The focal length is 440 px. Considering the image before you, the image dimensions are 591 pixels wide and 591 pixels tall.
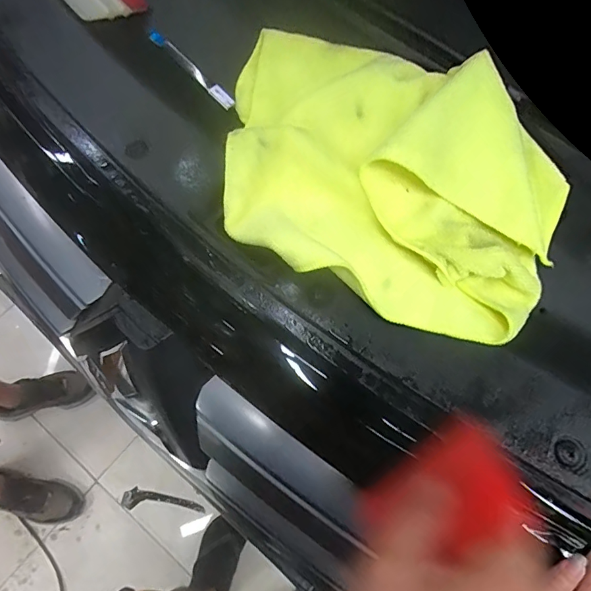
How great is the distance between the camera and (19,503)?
112.2 cm

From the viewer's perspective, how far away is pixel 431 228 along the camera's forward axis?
0.342 metres

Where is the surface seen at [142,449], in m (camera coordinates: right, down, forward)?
(-0.438, 0.442, 1.262)

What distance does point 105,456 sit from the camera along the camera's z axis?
1.251m

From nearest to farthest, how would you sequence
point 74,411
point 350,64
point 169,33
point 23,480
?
point 350,64, point 169,33, point 23,480, point 74,411

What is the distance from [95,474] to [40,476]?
15.0cm

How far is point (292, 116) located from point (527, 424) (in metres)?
0.302

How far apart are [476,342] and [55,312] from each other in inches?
19.46

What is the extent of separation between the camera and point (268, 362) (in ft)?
1.136

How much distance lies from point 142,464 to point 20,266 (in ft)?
2.800

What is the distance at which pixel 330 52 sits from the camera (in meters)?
0.393

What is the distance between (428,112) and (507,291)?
0.151 meters

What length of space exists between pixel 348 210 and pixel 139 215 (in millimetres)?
175

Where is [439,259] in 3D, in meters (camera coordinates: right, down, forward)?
(0.109, -0.027, 0.335)

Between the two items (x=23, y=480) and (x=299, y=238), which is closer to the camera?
(x=299, y=238)

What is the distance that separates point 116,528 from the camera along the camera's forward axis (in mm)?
1206

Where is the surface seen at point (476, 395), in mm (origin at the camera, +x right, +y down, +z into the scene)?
(128, 70, 311)

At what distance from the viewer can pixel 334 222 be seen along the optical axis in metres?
0.339

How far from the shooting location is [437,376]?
315 millimetres

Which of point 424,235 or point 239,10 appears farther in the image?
point 239,10

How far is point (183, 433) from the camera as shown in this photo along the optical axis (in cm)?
43.3

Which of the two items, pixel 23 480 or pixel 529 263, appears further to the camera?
pixel 23 480

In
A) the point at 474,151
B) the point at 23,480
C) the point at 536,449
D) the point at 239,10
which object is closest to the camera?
the point at 536,449
